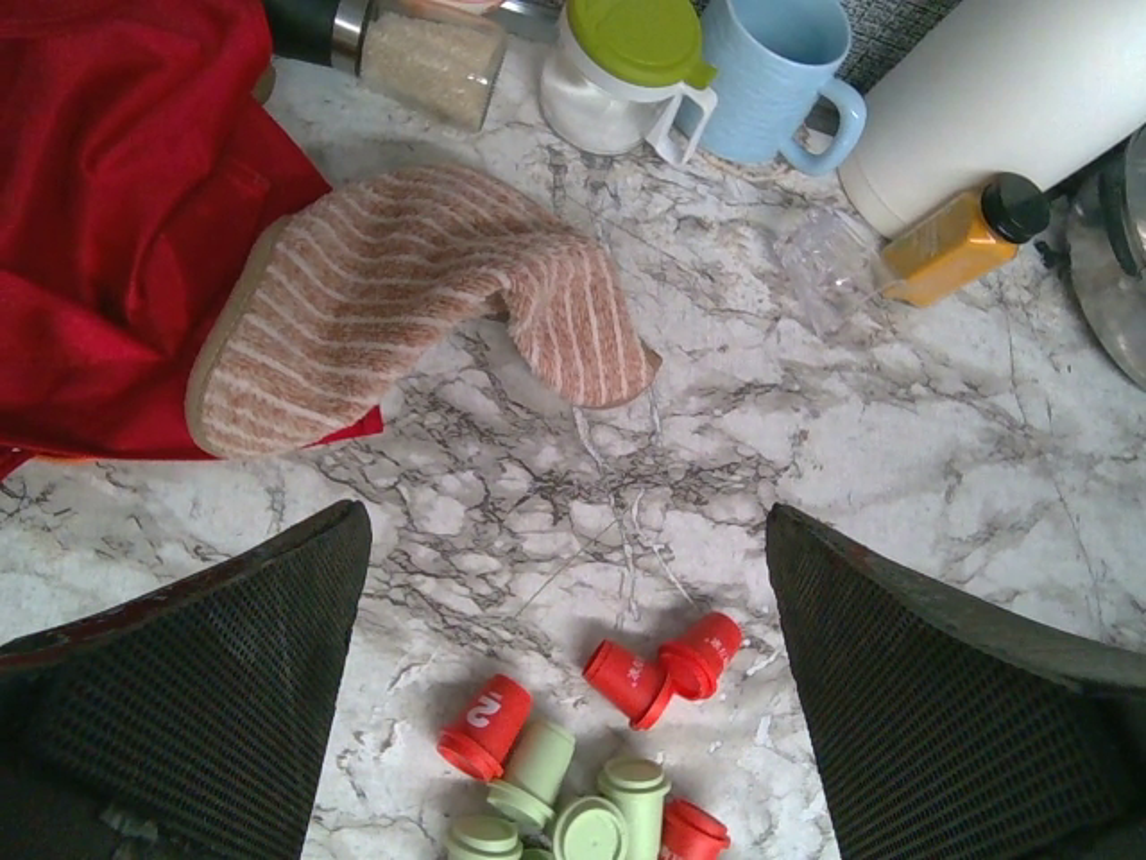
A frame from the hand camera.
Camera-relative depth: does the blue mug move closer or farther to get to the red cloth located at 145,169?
closer
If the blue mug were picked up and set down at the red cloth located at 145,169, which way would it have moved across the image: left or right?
left
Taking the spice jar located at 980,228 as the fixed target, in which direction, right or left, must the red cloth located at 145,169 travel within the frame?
right
